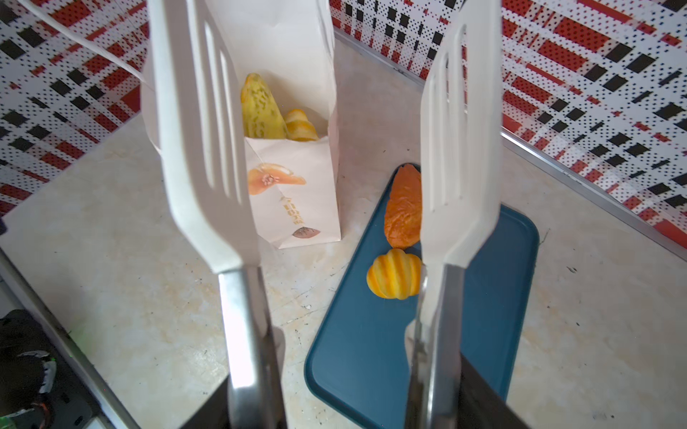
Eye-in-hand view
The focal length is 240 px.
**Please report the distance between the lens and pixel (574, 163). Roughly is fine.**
48 cm

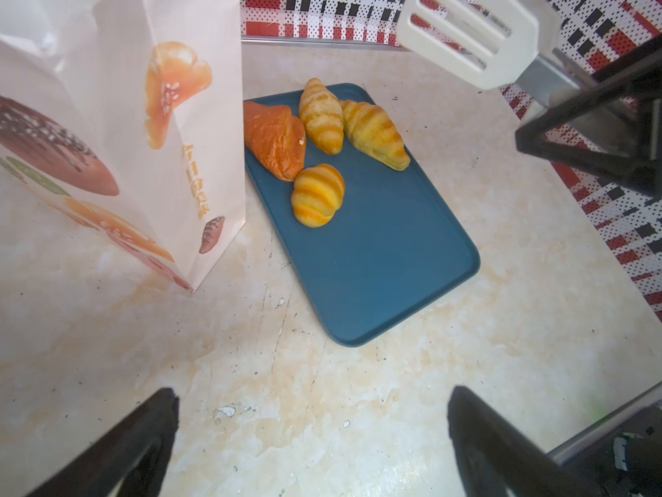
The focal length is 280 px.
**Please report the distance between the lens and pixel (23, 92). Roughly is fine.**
9 cm

